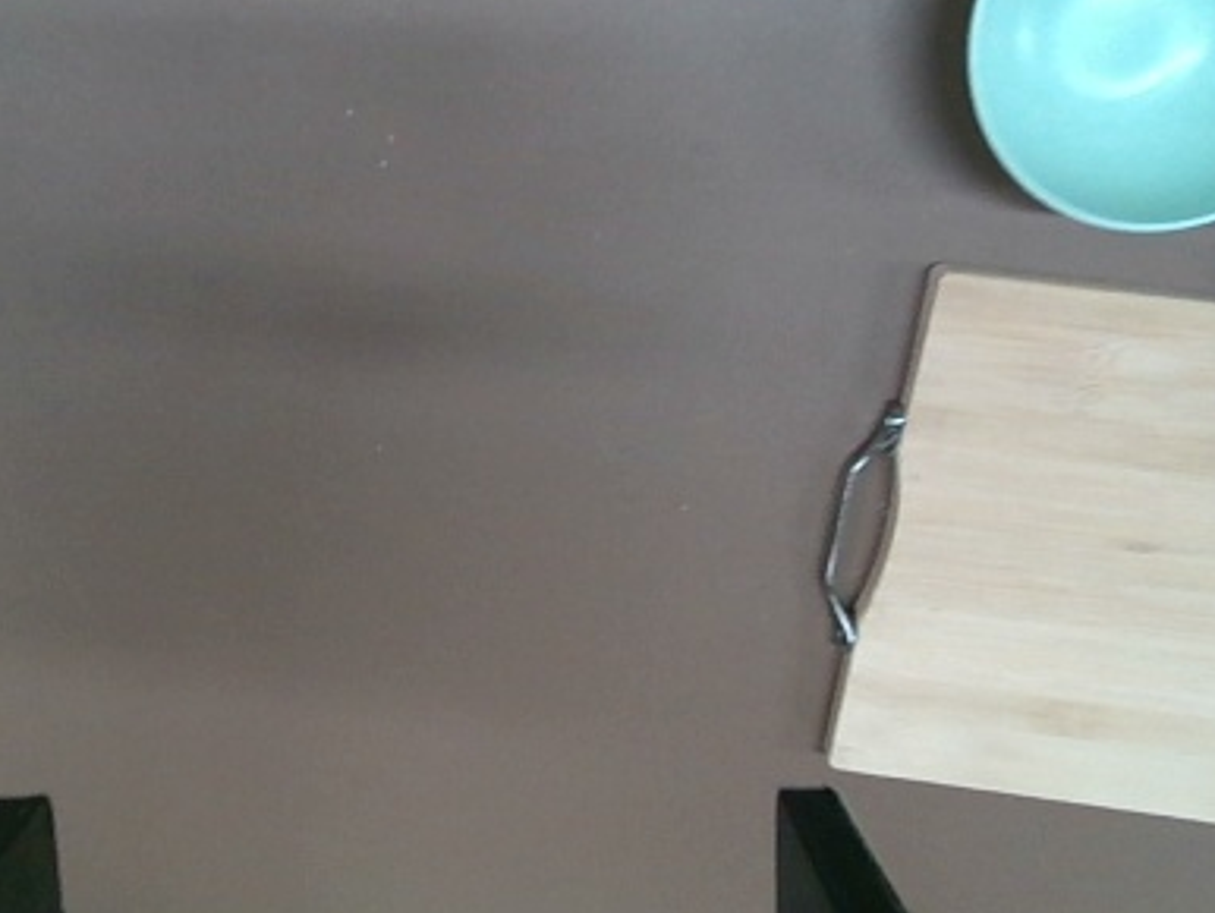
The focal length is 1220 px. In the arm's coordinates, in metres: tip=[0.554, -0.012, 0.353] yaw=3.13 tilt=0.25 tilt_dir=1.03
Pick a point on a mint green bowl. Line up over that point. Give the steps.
Mint green bowl: pixel (1181, 23)
Going straight down, the gripper lands at: (576, 232)
Error right in the image ≈ 0.219 m
Error up in the image ≈ 0.084 m
Image right, in the arm's axes = (cos(yaw), sin(yaw)) = (cos(3.13), sin(3.13)) = (-1.000, 0.012)
Image up, in the arm's axes = (-sin(yaw), cos(yaw)) = (-0.012, -1.000)
Move = error right × image right + error up × image up = 0.219 × (-1.000, 0.012) + 0.084 × (-0.012, -1.000) = (-0.220, -0.081) m
Goal = tip + move = (0.554, -0.012) + (-0.220, -0.081) = (0.334, -0.093) m
Length of the move = √((-0.220)² + (-0.081)²) = 0.234 m
Lined up already (within 0.02 m)? 0.234 ≥ 0.02, so no
